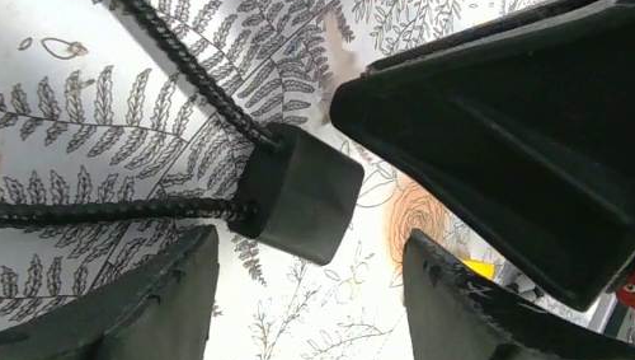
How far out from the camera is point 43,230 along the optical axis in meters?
0.121

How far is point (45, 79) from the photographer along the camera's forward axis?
11.7 cm

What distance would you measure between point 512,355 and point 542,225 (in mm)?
70

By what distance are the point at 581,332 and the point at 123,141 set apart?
0.343 feet

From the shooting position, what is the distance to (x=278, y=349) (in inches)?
7.15

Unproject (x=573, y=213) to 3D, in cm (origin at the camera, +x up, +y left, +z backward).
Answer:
(-0.7, -5.8, -12.4)

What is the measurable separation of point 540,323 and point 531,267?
0.154ft

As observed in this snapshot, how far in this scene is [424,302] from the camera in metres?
0.117

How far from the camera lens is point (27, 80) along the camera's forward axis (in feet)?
0.374

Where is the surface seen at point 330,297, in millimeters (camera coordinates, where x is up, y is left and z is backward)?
(-42, -5, -196)

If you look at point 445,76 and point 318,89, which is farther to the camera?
point 318,89

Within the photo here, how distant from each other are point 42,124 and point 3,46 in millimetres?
18

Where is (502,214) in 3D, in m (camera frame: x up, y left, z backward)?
(-0.008, -0.045, -0.133)

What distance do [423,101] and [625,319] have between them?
401 millimetres

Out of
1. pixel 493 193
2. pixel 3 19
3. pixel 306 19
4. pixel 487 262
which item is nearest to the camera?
pixel 3 19

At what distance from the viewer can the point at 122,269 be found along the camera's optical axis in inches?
5.38

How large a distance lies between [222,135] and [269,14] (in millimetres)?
38

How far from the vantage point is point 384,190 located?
0.209m

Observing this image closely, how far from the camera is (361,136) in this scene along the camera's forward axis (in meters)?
0.145

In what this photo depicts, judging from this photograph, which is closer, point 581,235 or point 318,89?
point 581,235

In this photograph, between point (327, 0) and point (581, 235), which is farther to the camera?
point (327, 0)

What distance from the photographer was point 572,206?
12.4 cm

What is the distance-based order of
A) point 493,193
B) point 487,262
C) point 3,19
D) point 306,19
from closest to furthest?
point 3,19
point 493,193
point 306,19
point 487,262
